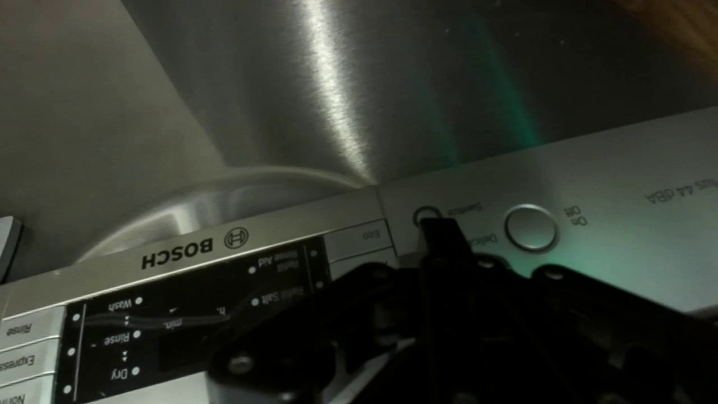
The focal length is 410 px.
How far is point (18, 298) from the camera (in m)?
0.192
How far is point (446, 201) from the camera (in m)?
0.189
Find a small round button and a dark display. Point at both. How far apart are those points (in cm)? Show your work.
Small round button: at (529, 223), depth: about 18.0 cm
Dark display: at (150, 329), depth: about 17.6 cm
Difference across the image: about 16.9 cm
Depth difference = 18.0 - 17.6 = 0.4 cm
Distance = sqrt(difference across the image^2 + depth difference^2) = sqrt(16.9^2 + 0.4^2) = 16.9 cm
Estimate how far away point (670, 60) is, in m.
0.247
